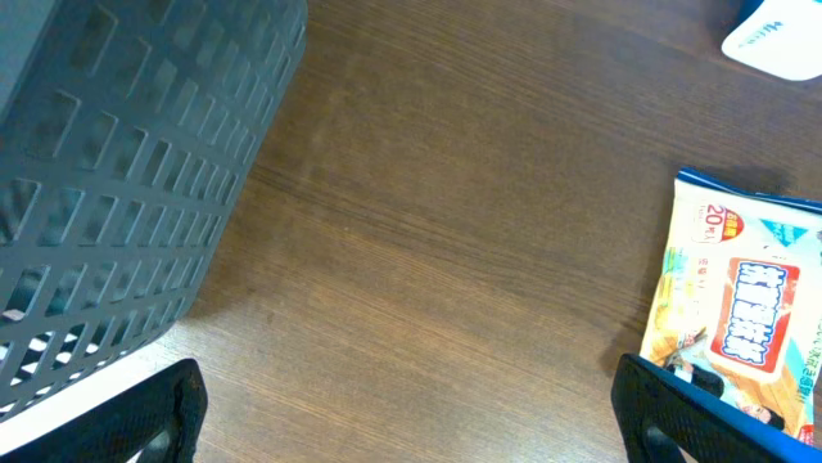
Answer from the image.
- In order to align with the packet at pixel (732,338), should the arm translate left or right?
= right
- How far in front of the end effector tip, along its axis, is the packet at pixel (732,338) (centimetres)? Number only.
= 20.9
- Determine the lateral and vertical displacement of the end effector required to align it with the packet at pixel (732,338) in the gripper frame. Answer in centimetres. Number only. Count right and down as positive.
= (27.7, 16.6)
